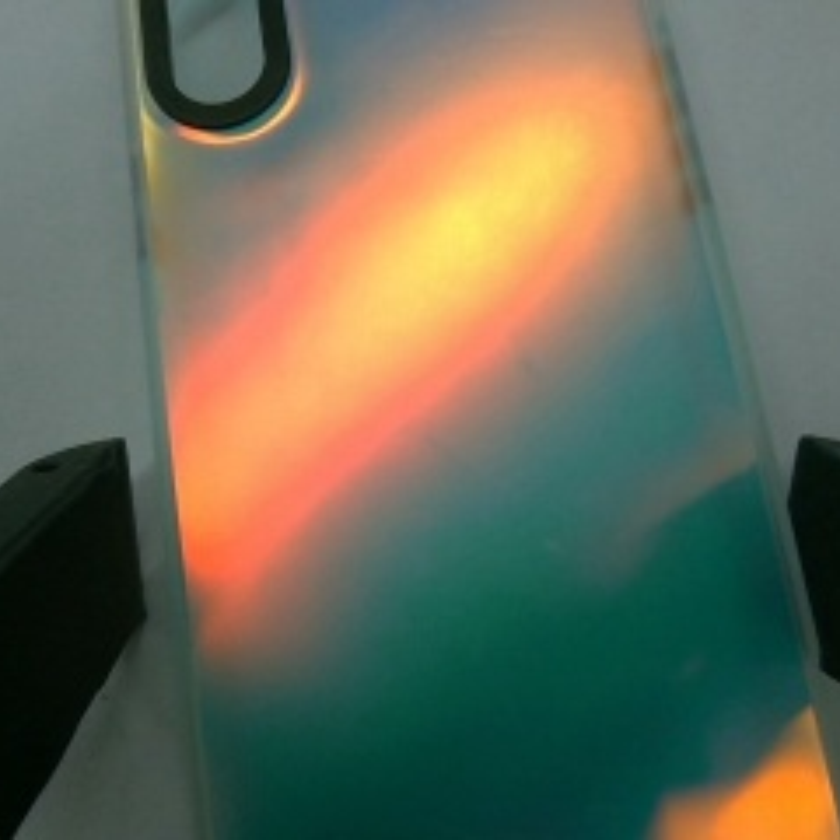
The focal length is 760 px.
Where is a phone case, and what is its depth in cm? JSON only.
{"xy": [495, 652], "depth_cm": 8.7}
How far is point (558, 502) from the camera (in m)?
0.09
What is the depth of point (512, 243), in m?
0.10
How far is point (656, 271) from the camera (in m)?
0.11
